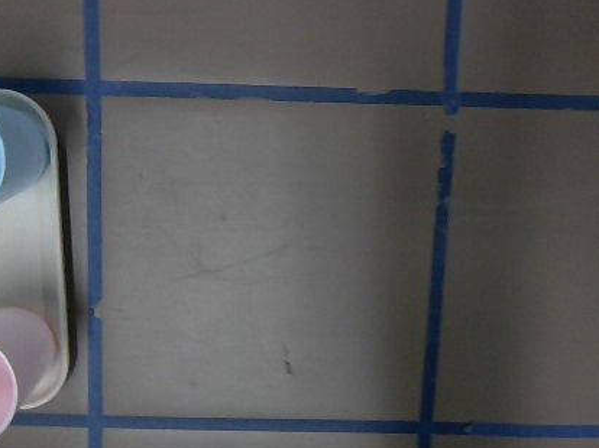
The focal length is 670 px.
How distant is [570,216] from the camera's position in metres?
0.463

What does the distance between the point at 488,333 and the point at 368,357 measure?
0.089 meters

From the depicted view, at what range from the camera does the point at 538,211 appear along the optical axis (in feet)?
1.523

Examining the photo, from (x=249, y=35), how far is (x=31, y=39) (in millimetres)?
146

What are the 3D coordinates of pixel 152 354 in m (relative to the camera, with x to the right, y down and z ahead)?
(-0.106, 0.095, 0.493)

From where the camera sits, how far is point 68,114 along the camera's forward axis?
468mm

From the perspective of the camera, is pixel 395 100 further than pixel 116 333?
No

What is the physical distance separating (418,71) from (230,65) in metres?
0.128

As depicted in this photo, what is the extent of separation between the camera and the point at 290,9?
0.451 m

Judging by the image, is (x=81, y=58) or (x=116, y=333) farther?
(x=116, y=333)

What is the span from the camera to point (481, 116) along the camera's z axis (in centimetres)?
45.6

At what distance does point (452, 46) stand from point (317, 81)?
3.70 inches

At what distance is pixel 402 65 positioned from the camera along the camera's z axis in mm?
453

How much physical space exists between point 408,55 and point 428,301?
173mm

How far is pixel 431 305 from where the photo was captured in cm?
47.8

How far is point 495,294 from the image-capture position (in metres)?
0.475

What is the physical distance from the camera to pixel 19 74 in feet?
1.527

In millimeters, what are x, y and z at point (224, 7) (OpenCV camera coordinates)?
(-49, -144, 452)

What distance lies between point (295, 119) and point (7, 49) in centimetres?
19.7

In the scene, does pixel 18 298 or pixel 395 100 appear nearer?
pixel 395 100

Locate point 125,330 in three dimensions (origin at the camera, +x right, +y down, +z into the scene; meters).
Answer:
(-0.125, 0.077, 0.492)
